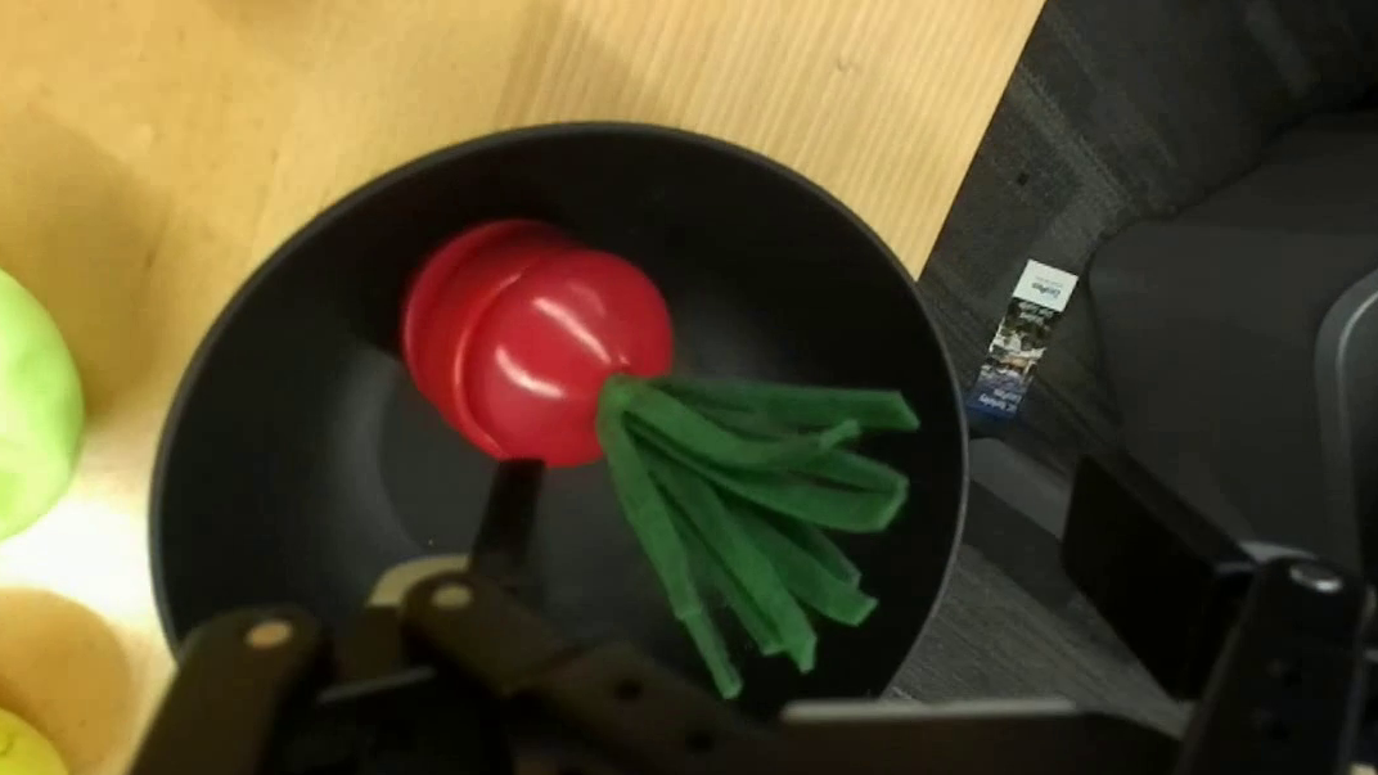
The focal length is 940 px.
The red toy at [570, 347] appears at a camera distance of 18.8 cm.
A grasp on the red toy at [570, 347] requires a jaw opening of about 4.8 cm.
